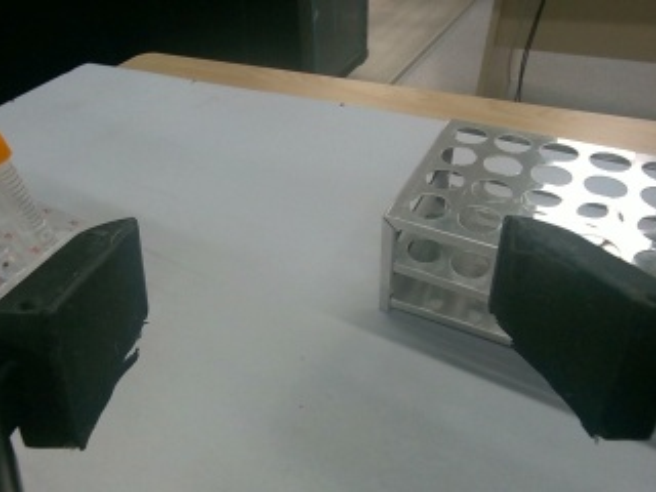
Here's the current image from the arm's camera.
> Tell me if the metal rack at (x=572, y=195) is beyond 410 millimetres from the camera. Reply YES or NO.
NO
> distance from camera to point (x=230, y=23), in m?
Estimated at 1.371 metres.
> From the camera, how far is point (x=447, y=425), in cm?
21.7 centimetres or so.
